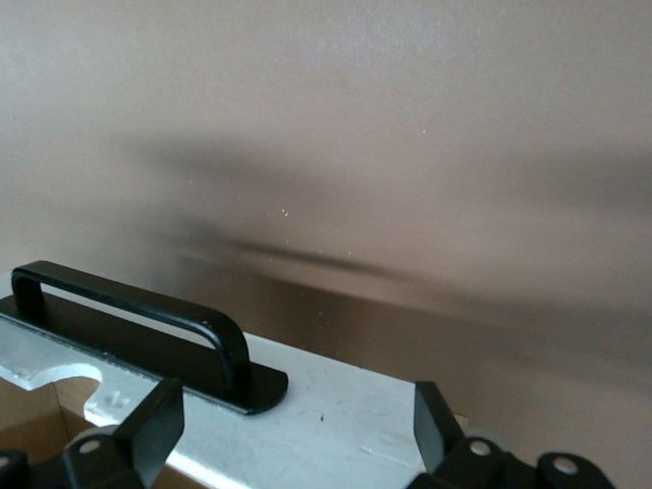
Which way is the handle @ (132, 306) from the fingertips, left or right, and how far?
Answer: 88 millimeters left
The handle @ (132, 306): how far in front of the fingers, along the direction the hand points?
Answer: approximately 39 millimeters
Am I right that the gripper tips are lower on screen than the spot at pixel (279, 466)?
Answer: no
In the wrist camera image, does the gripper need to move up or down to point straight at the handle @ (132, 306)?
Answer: up
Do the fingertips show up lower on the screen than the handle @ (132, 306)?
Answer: yes
